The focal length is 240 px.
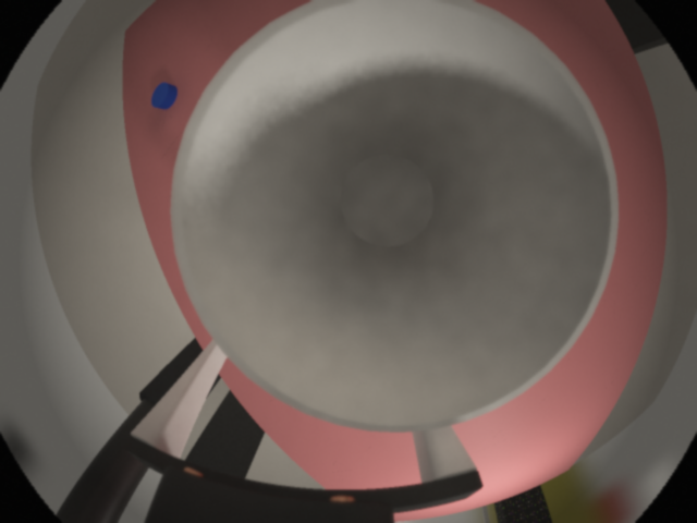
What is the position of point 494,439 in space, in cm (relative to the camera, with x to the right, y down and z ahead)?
(17.5, 21.3, 19.4)

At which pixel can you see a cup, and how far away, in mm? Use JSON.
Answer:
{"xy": [406, 233], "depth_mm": 133}

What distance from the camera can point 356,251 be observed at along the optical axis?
119mm

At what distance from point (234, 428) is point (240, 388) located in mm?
1211

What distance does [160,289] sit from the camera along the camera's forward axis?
112.4 centimetres

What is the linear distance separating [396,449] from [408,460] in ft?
0.123

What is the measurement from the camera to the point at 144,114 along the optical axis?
0.413 ft

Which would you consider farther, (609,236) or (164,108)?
(164,108)

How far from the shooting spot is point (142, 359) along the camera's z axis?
55.80 inches

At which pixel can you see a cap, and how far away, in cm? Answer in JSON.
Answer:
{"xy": [163, 96], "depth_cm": 11.1}

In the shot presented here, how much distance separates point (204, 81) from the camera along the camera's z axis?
11.6cm

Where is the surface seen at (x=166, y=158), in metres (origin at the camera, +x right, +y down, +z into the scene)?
(-0.141, -0.079, 0.137)

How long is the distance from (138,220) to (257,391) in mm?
1430

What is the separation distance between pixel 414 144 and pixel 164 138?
18.1 cm

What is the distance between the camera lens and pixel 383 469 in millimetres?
226

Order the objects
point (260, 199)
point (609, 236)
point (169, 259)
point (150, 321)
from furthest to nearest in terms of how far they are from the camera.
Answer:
point (150, 321) → point (169, 259) → point (260, 199) → point (609, 236)

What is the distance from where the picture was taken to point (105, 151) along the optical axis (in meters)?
0.895

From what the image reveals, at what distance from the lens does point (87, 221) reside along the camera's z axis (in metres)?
1.079
